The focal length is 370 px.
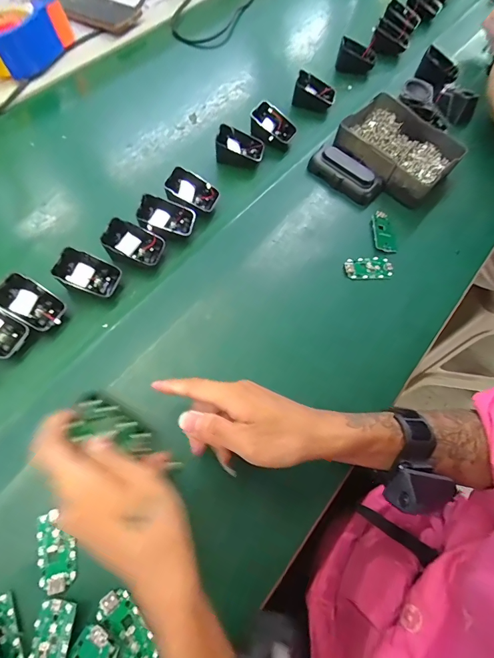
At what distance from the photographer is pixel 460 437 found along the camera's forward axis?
0.355 m

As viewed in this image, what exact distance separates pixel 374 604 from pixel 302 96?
712 millimetres

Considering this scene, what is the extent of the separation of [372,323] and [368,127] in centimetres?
33.0

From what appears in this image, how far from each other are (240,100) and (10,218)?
473mm

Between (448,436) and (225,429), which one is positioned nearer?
(225,429)

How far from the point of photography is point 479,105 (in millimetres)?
647

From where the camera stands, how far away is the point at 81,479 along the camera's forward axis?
25.6 cm

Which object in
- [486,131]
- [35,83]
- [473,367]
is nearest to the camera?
[35,83]

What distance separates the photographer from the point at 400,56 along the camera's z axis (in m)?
0.702

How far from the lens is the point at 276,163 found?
1.873 feet

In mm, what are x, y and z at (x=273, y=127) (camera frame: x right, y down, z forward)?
(40, -309, 567)

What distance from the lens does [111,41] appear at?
2.210ft

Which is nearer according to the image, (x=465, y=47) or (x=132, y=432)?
(x=132, y=432)

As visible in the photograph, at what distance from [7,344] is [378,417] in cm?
39.2

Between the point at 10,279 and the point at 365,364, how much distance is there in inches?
16.54

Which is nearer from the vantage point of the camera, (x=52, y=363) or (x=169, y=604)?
(x=169, y=604)

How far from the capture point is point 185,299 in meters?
0.448

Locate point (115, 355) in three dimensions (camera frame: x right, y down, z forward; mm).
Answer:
(-147, 29, 415)

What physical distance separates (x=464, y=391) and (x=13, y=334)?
3.961 feet

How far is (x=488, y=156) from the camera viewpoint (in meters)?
0.615

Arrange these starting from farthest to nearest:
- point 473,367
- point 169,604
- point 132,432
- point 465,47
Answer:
point 473,367, point 465,47, point 132,432, point 169,604

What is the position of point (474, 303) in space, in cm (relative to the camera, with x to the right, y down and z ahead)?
(49.9, -5.5, 81.3)

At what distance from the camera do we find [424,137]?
57.5 centimetres
